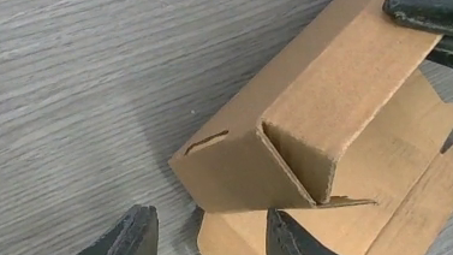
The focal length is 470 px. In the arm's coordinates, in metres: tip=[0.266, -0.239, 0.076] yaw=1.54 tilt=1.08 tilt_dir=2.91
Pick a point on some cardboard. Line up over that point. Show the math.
Cardboard: pixel (274, 144)
Where the gripper would land: (161, 225)
Gap right in the image ≈ 0.007 m
Gap up in the image ≈ 0.019 m
Image right, in the arm's axes = (cos(yaw), sin(yaw)) = (cos(1.54), sin(1.54)) = (0.031, 1.000)
Image up, in the arm's axes = (-sin(yaw), cos(yaw)) = (-1.000, 0.031)
Move = gap right × image right + gap up × image up = 0.007 × (0.031, 1.000) + 0.019 × (-1.000, 0.031) = (-0.019, 0.008) m
Goal = tip + move = (0.266, -0.239) + (-0.019, 0.008) = (0.247, -0.231) m
Distance to move = √((-0.019)² + 0.008²) = 0.021 m
Lined up before moving (within 0.02 m)? 0.021 ≥ 0.02, so no
